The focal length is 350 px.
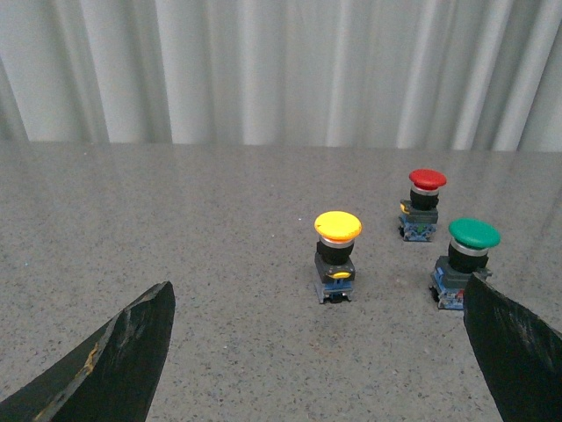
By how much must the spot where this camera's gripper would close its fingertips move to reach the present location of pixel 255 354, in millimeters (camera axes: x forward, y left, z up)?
(163, 28, -83)

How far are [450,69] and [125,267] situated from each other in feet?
2.09

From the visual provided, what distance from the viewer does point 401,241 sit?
403 millimetres

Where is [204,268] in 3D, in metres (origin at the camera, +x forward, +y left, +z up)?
(0.355, 0.077, -0.053)

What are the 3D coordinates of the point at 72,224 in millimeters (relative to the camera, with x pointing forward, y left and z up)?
(428, 256, -10)

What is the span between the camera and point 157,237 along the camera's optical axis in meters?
0.40

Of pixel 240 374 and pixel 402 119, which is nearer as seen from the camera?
pixel 240 374

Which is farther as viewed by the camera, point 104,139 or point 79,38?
point 104,139

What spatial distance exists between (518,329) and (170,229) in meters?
0.39

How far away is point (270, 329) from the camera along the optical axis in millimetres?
287

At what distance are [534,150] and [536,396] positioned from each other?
791 millimetres

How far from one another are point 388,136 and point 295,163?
213mm

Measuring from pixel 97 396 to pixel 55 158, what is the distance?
2.283 ft

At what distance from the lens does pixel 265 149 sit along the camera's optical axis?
0.69m

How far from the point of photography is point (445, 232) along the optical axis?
419 mm

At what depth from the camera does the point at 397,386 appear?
9.55 inches

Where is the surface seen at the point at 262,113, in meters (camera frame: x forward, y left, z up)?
(0.670, 0.035, 0.196)

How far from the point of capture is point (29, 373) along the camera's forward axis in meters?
0.25

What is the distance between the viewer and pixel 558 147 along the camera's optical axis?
68.6 centimetres

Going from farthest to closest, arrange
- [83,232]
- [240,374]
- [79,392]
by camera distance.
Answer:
[83,232] > [240,374] > [79,392]

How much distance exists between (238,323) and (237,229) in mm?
150

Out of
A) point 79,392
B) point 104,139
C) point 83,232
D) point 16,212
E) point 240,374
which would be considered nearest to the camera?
point 79,392

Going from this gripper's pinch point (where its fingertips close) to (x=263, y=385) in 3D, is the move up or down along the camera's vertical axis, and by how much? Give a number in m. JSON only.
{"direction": "down", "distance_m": 0.096}

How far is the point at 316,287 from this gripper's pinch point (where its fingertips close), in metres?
0.23

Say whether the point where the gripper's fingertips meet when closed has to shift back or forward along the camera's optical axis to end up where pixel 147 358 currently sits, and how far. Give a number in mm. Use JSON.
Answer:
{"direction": "back", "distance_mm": 19}

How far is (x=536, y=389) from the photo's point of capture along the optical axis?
0.07 metres

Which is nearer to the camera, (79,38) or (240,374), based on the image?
(240,374)
